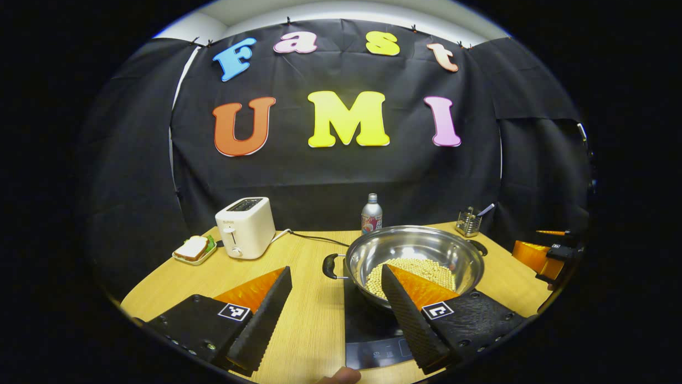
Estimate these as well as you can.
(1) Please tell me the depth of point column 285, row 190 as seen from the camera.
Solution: Point column 285, row 190 appears at a camera distance of 724 millimetres.
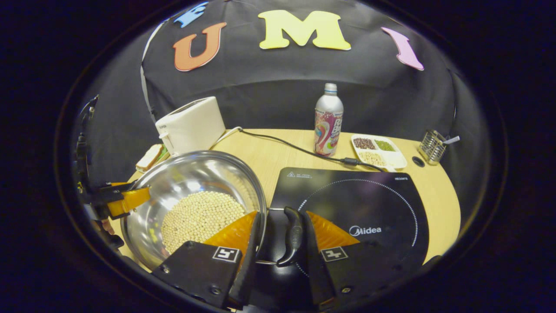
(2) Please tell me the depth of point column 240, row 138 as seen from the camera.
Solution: Point column 240, row 138 appears at a camera distance of 459 millimetres.
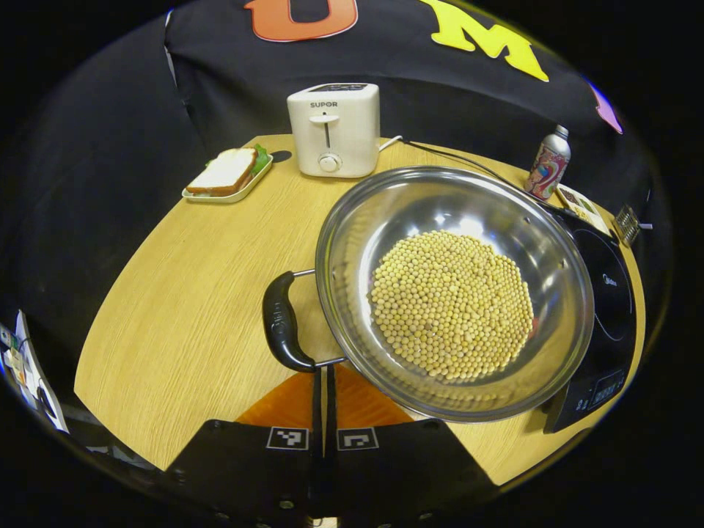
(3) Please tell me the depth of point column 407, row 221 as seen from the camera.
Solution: Point column 407, row 221 appears at a camera distance of 247 millimetres.
